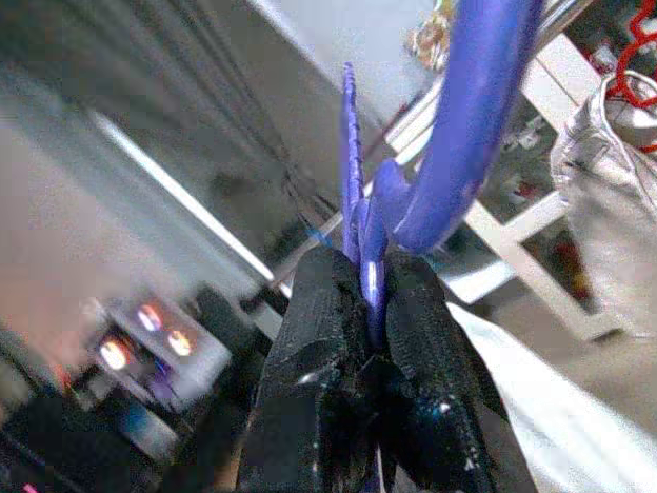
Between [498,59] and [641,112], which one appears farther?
[641,112]

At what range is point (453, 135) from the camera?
62 mm

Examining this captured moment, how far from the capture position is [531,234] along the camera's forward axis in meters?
1.03

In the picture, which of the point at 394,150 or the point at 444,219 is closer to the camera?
the point at 444,219

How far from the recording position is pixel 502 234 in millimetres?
1056

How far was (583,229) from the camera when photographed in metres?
0.51

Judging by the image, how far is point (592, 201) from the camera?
0.47 m

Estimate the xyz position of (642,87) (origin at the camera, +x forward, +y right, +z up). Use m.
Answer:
(0.366, 0.275, 0.138)

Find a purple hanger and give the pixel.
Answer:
(468, 110)

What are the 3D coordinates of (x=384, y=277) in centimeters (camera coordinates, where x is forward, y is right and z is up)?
(7.9, 1.0, -0.6)

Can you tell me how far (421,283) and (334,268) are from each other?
16 millimetres

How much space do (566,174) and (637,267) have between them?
0.14 m

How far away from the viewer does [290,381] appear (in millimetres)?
61

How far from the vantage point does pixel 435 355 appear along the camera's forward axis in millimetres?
61

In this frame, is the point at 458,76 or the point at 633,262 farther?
the point at 633,262

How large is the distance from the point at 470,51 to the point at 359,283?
4.2 cm

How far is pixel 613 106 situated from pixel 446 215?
0.42 meters

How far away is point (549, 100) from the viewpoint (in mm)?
871
